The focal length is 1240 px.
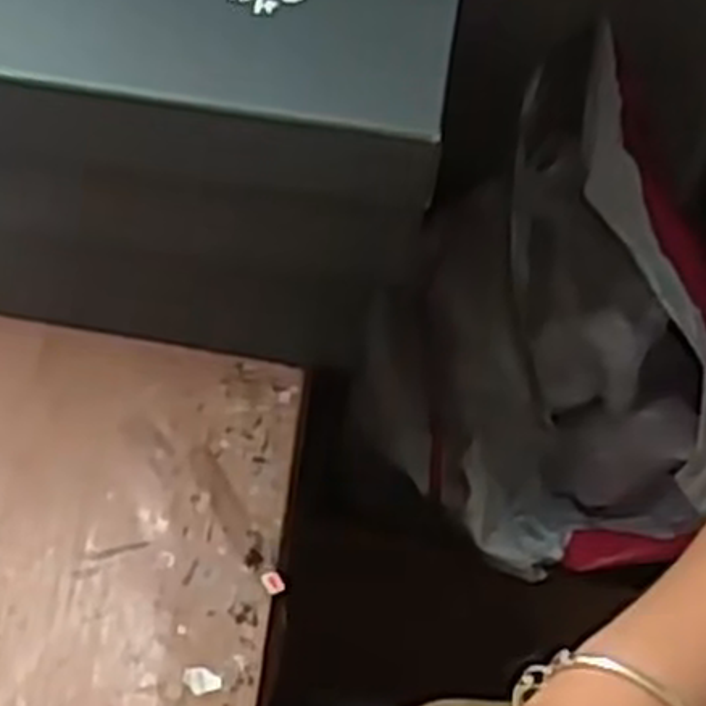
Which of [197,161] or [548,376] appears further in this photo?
[548,376]

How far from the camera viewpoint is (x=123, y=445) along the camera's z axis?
62.5 centimetres

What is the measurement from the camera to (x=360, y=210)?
21.02 inches

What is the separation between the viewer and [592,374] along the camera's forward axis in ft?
2.989

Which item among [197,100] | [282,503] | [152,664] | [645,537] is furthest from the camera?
[645,537]

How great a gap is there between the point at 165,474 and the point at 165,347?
8.1cm

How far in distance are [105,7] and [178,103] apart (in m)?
0.066

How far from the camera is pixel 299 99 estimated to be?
500 millimetres

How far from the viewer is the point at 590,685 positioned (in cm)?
32.0

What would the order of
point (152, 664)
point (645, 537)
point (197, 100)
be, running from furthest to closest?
point (645, 537) → point (152, 664) → point (197, 100)

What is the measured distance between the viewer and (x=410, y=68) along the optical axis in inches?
20.46

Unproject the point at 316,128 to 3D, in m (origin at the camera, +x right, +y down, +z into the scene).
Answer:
(-0.015, -0.091, 0.507)

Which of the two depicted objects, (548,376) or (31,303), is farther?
(548,376)

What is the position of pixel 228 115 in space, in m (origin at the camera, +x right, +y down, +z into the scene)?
(-0.051, -0.097, 0.507)

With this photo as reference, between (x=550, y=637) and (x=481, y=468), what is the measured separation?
176 mm

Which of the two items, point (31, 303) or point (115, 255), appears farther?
point (31, 303)

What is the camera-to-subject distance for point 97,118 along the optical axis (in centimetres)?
51.6

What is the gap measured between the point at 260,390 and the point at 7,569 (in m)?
0.162

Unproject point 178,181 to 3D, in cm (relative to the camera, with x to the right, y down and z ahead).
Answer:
(-7.6, -7.5, 53.9)

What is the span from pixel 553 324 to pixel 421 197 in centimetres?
44.8

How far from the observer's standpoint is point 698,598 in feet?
1.143

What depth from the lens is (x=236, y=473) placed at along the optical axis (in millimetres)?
621

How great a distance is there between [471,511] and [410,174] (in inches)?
16.22
